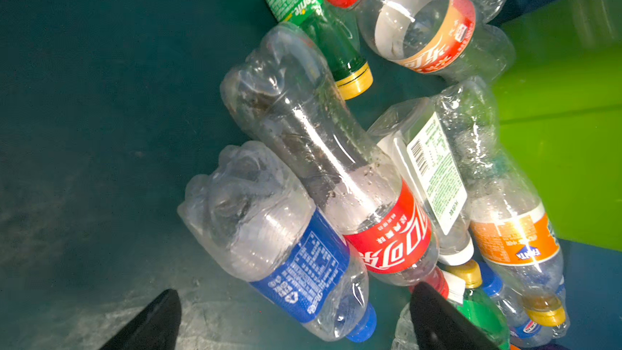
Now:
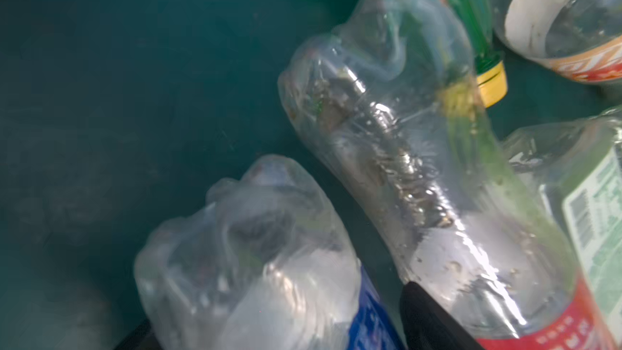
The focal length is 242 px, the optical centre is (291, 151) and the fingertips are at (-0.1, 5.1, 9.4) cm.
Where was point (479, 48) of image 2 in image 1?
[352, 55]
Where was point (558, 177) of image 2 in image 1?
[403, 133]
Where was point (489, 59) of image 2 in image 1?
[360, 61]
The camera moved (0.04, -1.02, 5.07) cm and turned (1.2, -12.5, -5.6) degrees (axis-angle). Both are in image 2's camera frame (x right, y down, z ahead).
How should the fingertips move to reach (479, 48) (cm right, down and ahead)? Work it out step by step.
Same point in image 1: (352, 55)
Lens distortion: small
Without the rotation = (352, 55) rotated by (-1.2, 12.5, 5.6) degrees = (422, 62)
Parallax in x = 422 - 479 = -57 px
Pixels from centre = 422 - 291 = 131 px
Depth = (focal length * move right - pixels from centre * move ahead) / parallax = (242 * 0.04 - 131 * 5.07) / (-57) = (9.68 - 664.17) / (-57) = -654.49 / (-57) = 11.5 cm
Right of the camera ~ 9.0 cm
Down from the camera ~ -4.6 cm
Offset = (right, down, depth) - fingertips = (9.0, -4.6, 11.5) - (-0.1, 5.1, 9.4) = (9.1, -9.7, 2.1) cm
Between the fingers? no
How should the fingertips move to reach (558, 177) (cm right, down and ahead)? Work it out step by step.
Same point in image 1: (403, 133)
Lens distortion: small
Without the rotation = (403, 133) rotated by (-1.2, 12.5, 5.6) degrees = (477, 151)
Parallax in x = 477 - 558 = -81 px
Pixels from centre = 477 - 291 = 186 px
Depth = (focal length * move right - pixels from centre * move ahead) / parallax = (242 * 0.04 - 186 * 5.07) / (-81) = (9.68 - 943.02) / (-81) = -933.34 / (-81) = 11.5 cm
Right of the camera = (x - centre x) * depth / focal length = (558 - 291) * 11.5 / 242 = 12.7 cm
Down from the camera = (y - centre y) * depth / focal length = (177 - 151) * 11.5 / 242 = 1.2 cm
Offset = (right, down, depth) - fingertips = (12.7, 1.2, 11.5) - (-0.1, 5.1, 9.4) = (12.8, -3.9, 2.1) cm
Between the fingers? no
